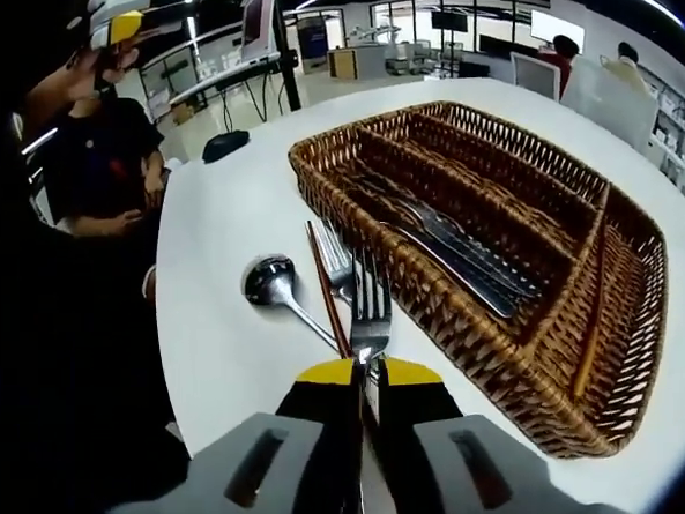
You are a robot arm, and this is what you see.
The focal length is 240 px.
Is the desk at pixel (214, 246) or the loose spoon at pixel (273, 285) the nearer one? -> the loose spoon
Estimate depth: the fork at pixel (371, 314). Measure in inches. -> 5.8 in
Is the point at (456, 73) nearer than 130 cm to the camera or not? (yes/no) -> no
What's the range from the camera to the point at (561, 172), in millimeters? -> 185 mm
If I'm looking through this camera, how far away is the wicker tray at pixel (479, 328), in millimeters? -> 91 mm
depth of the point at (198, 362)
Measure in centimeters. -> 14.7 cm
